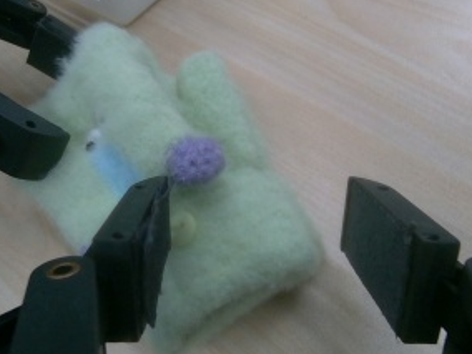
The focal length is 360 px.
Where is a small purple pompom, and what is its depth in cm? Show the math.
Position in the image: (196, 157)
Edge pixels: (167, 162), (225, 162)
Span in pixels = 225 − 167 = 58 px
Physical span ≈ 1.7 cm
Distance = focal length × physical span ÷ span in pixels = 360 × 1.7 ÷ 58 = 10.6 cm
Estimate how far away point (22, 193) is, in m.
0.173
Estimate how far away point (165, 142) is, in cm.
10.8
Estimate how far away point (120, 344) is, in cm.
13.1
